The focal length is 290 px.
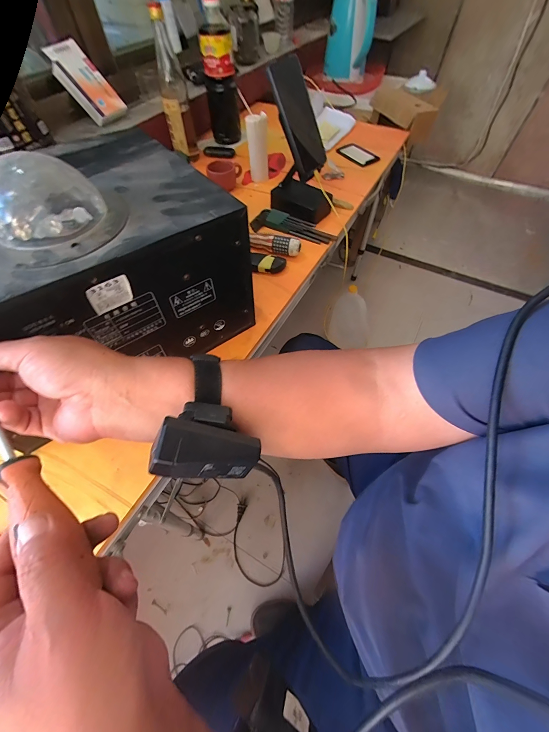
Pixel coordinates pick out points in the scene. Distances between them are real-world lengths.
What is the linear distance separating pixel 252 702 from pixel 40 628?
13.5 centimetres

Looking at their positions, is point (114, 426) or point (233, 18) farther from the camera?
point (233, 18)

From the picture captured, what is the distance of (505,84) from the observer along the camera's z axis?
1089 mm

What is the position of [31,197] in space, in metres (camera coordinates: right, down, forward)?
(-0.198, -0.138, 0.235)

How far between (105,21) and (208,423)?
1.341 meters

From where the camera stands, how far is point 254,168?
2.258 ft

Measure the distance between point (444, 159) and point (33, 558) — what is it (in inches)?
81.25

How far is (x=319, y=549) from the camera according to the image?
0.744 m

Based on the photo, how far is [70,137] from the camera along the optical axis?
2.024 ft

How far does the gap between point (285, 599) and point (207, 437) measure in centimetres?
71.5

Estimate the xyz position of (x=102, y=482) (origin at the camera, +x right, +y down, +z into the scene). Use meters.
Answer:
(-0.197, 0.133, 0.331)

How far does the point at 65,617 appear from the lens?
0.139 metres

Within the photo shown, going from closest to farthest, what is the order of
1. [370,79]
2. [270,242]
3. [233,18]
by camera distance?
[270,242] < [233,18] < [370,79]

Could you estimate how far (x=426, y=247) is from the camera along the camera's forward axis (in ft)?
4.729

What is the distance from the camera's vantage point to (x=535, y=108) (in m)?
1.079

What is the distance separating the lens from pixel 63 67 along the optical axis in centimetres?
58.3

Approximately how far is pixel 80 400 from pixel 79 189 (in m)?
0.194

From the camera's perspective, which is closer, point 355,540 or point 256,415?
point 256,415

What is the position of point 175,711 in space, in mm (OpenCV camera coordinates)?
(-53, 187, 156)

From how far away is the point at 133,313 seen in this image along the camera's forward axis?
12.24 inches

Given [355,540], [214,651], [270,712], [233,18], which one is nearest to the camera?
[270,712]

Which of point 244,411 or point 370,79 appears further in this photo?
point 370,79

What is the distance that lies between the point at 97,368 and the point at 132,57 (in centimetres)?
95.8
